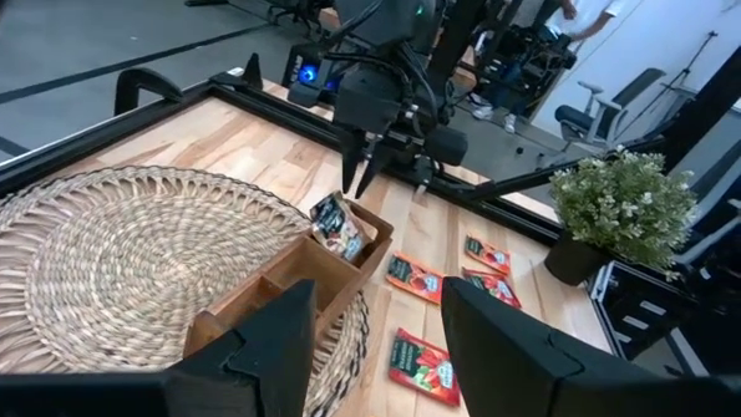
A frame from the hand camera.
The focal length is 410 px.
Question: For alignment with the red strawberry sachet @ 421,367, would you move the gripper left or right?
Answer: right

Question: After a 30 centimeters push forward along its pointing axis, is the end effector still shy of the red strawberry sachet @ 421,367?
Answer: no

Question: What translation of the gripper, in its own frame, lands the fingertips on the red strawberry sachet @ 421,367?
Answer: 6.7 centimeters to the right / 21.7 centimeters down / 23.8 centimeters forward

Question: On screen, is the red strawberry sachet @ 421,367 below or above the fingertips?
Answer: below

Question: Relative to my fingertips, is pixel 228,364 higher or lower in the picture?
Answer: lower

